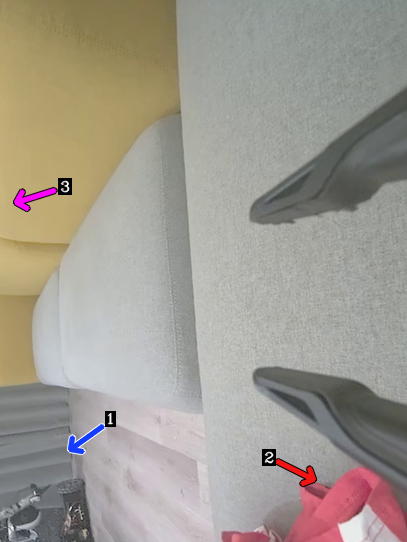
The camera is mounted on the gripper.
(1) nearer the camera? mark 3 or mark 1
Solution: mark 3
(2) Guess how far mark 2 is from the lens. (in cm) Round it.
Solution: about 28 cm
